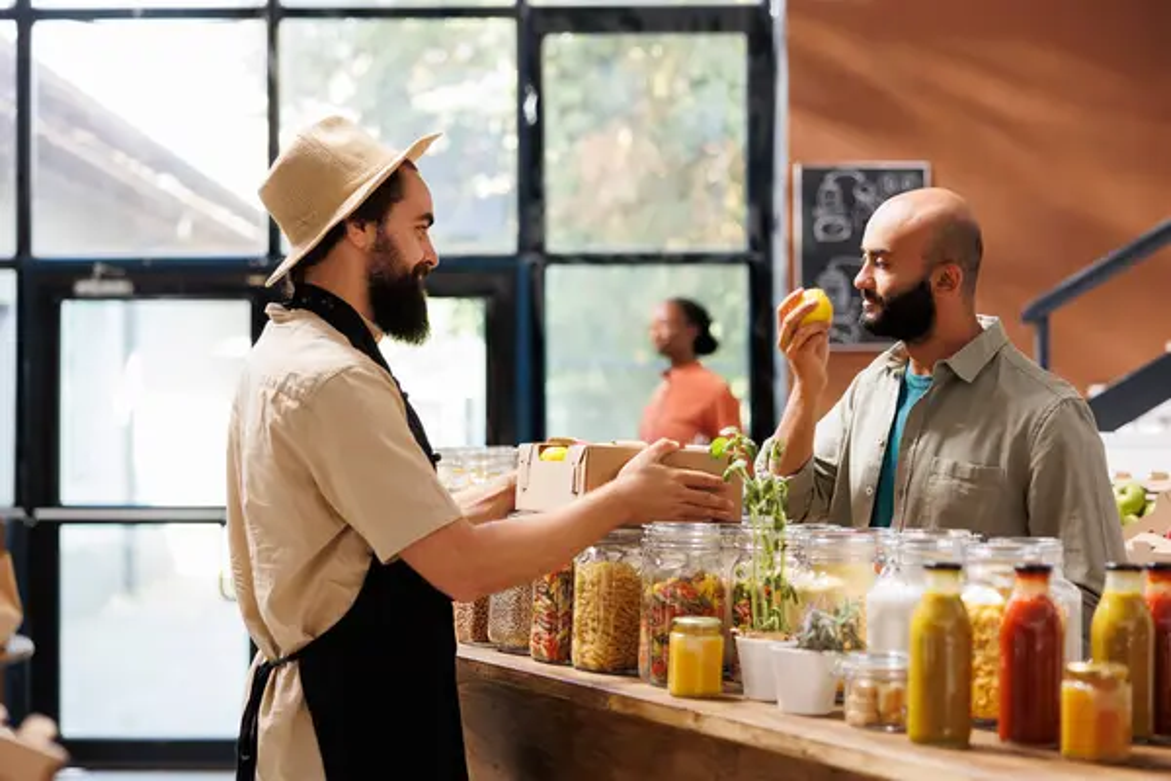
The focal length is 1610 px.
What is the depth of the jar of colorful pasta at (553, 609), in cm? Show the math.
Edge pixels: (555, 571), (551, 664)
Real size ≈ 15.4 cm
Size in pixels = sqrt((555 - 551)^2 + (664 - 571)^2) = 93 px
Distance = focal length * real size / size in pixels = 1610 * 15.4 / 93 = 266.6 cm
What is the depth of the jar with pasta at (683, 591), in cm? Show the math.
Edge pixels: (669, 523), (664, 687)
Real size ≈ 24.0 cm
Size in pixels = sqrt((669 - 664)^2 + (687 - 523)^2) = 164 px
Distance = focal length * real size / size in pixels = 1610 * 24.0 / 164 = 235.6 cm
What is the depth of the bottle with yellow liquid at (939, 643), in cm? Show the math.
Edge pixels: (940, 562), (939, 746)
Real size ≈ 21.7 cm
Size in pixels = sqrt((940 - 939)^2 + (746 - 562)^2) = 184 px
Distance = focal length * real size / size in pixels = 1610 * 21.7 / 184 = 189.9 cm
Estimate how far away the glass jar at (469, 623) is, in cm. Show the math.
Edge pixels: (471, 601), (471, 643)
Real size ≈ 7.9 cm
Size in pixels = 643 - 601 = 42 px
Distance = focal length * real size / size in pixels = 1610 * 7.9 / 42 = 302.8 cm
